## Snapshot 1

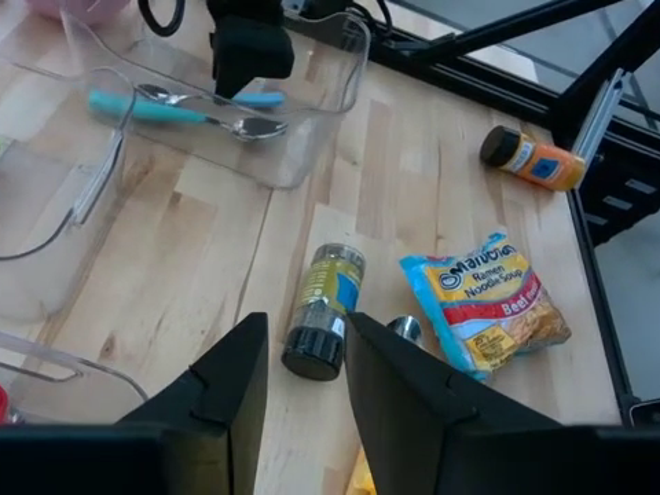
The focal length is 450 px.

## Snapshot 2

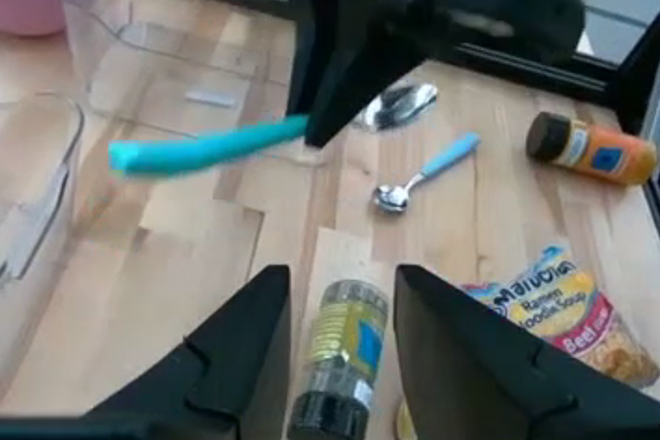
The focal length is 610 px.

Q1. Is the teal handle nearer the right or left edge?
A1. right

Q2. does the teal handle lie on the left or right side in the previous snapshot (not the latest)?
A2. left

